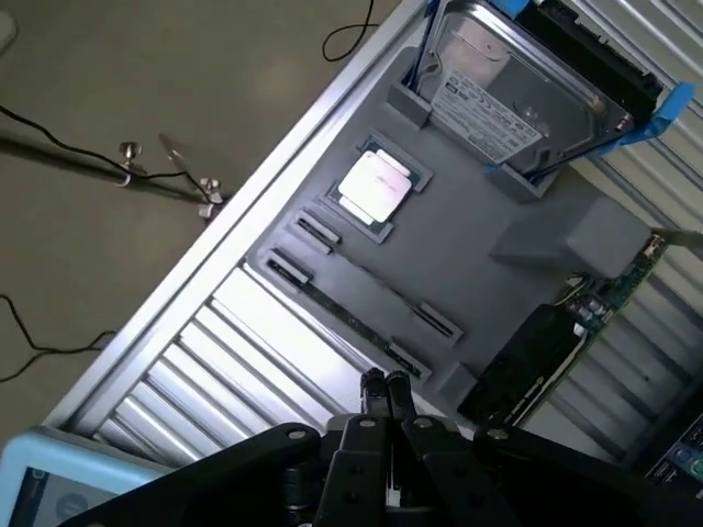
Need depth of the point at (598, 331) from the camera. -> The distance from the camera to the point at (598, 331) comes out to 25 cm.
What is the depth value of the point at (664, 329)? -> The depth of the point at (664, 329) is 33 cm.
How far is the point at (355, 247) from where the picture was taken? -> The camera sees the point at (355, 247) at a depth of 32 cm.
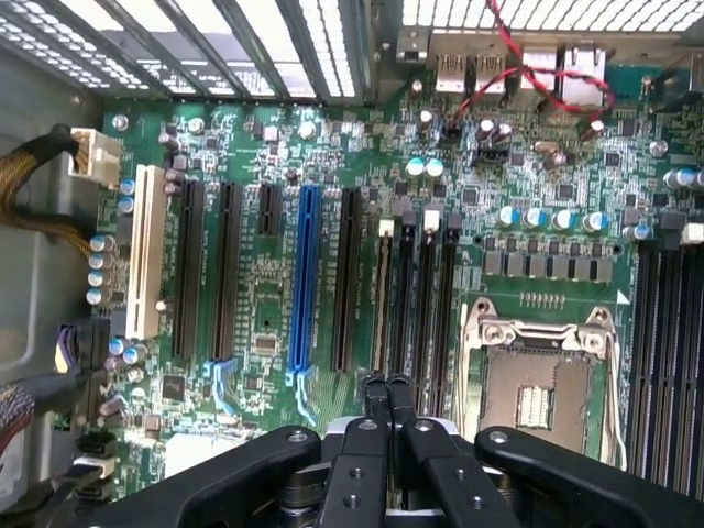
Need depth of the point at (596, 283) from the camera. -> The distance from the camera to the point at (596, 283) comes out to 21 cm.
What is the depth value of the point at (83, 223)? -> The depth of the point at (83, 223) is 22 cm.
How far is the point at (37, 431) from where the picture was taken? -> The camera sees the point at (37, 431) at a depth of 21 cm.
